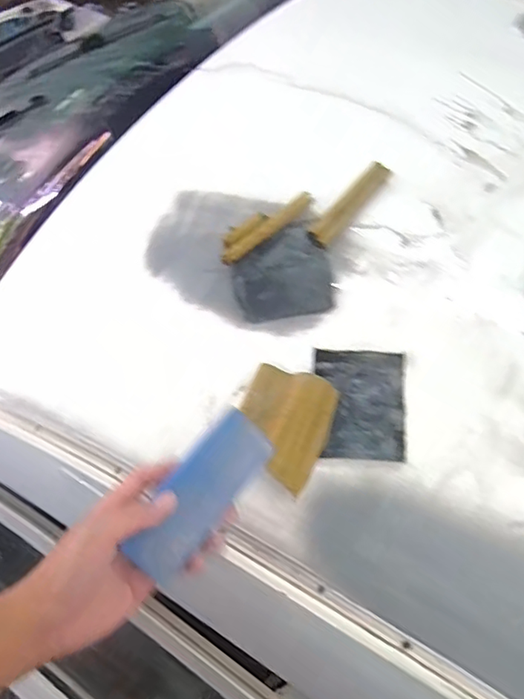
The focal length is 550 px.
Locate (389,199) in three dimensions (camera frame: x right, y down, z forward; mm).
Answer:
(153, -179, 658)

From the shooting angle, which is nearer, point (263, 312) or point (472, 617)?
point (472, 617)

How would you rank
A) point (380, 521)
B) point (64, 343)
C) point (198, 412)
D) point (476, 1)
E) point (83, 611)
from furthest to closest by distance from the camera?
point (476, 1), point (64, 343), point (198, 412), point (380, 521), point (83, 611)

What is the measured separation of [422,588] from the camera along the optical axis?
496mm

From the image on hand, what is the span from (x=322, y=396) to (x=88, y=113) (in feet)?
2.204

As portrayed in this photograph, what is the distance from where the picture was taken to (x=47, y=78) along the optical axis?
49.04 inches

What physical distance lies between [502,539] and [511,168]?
1.439 ft

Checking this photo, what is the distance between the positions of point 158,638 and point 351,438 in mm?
252

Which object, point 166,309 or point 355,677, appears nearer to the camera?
point 355,677

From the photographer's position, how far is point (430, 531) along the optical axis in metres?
0.506

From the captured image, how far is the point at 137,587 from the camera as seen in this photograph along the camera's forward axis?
0.425 meters

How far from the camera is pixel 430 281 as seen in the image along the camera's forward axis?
61.4 centimetres

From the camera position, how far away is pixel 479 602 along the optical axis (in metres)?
0.483

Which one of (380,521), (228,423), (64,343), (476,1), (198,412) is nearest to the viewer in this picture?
(228,423)

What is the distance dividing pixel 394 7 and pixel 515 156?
373 mm

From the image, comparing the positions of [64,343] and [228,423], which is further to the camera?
[64,343]

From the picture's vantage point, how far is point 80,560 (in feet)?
1.270

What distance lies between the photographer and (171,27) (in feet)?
3.445

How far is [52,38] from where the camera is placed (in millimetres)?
1517

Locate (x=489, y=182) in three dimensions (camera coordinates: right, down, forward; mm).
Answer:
(275, -201, 664)

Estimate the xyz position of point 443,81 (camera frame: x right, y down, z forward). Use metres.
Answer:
(0.247, -0.366, 0.749)

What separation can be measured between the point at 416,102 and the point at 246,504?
57.4 centimetres

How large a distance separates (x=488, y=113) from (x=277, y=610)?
25.64 inches
